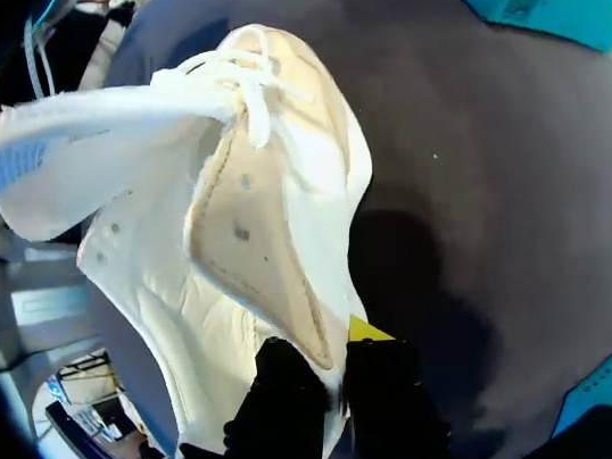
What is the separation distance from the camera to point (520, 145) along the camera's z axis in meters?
0.119

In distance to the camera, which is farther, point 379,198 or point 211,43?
point 211,43

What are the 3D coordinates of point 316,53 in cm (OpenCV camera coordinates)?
(0.4, -15.3, 16.8)

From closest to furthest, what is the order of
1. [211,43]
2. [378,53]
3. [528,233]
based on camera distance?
[528,233]
[378,53]
[211,43]

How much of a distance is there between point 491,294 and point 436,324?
0.047 metres

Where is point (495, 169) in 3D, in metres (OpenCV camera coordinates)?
(0.133, -0.043, 0.127)

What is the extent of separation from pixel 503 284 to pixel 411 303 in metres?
0.072

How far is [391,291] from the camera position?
0.149 m

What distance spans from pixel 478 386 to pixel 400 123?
21.8cm

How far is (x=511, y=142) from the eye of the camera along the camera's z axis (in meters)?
0.122

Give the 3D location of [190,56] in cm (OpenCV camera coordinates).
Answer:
(-15.5, -21.4, 21.7)

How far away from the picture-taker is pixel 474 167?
5.20 inches

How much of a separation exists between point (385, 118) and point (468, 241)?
104mm

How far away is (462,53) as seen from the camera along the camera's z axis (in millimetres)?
131

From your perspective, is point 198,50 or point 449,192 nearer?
point 449,192

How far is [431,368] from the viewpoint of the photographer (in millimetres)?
138

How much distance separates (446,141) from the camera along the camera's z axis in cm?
13.8

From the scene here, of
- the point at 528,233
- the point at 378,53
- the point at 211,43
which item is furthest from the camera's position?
the point at 211,43

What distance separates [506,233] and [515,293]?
0.047 meters

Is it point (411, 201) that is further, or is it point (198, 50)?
point (198, 50)

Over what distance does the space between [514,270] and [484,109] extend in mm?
126

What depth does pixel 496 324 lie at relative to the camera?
0.124 m

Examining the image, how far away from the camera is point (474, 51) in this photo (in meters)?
0.127
